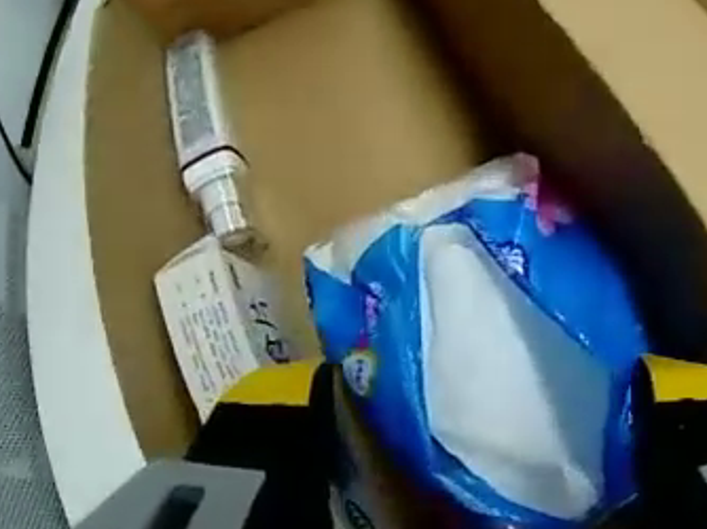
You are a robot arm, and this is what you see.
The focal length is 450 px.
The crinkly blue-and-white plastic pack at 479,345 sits 11.9 cm from the camera.
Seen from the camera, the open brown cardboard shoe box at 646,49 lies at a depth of 10.6 cm.
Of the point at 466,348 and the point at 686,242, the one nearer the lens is the point at 686,242.
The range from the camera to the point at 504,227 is 12.9 cm.
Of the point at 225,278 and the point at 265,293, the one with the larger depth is the point at 265,293.
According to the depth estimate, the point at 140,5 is 18.2 cm from the camera.
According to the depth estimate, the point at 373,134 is 19.7 cm from the camera.
